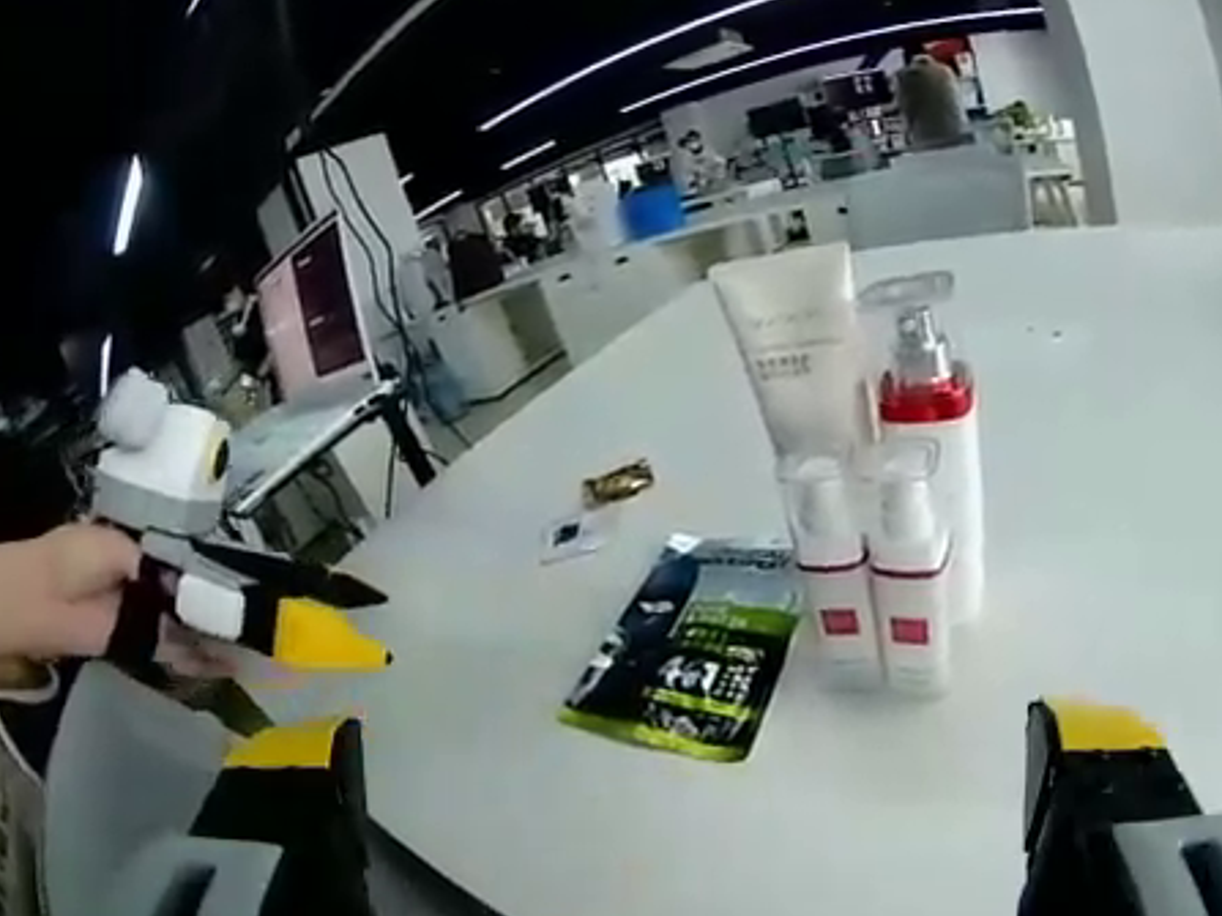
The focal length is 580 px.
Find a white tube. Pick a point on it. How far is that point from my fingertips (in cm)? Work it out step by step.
Where the fingertips would meet: at (740, 697), depth ≈ 12.8 cm
White tube: at (785, 302), depth ≈ 22.4 cm
Forward = object depth - fingertip depth = 22.4 - 12.8 = 9.6 cm
Right of the fingertips ≈ 2.6 cm
Down from the fingertips ≈ -12.0 cm
Total distance = sqrt(forward^2 + right^2 + down^2) = sqrt(9.6^2 + 2.6^2 + (-12.0)^2) = 15.6 cm
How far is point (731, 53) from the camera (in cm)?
450.9
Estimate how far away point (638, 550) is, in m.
0.412
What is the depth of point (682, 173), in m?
5.070
